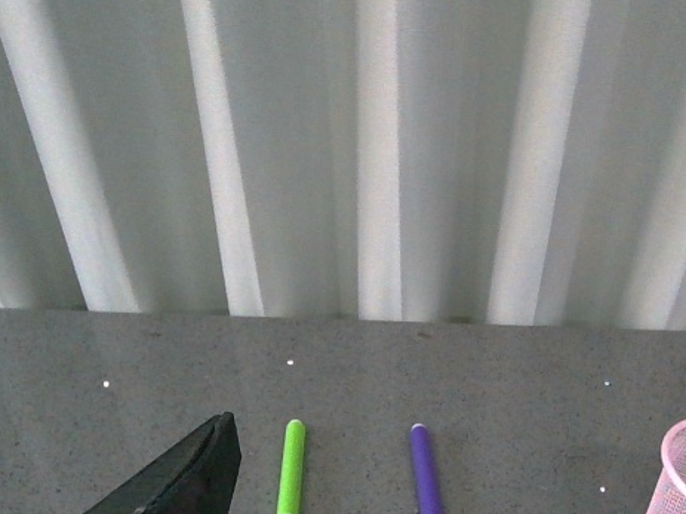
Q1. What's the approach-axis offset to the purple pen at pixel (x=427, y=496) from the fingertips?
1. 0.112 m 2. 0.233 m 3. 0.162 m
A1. 2.

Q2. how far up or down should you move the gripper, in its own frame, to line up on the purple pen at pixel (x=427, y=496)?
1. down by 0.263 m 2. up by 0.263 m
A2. 1.

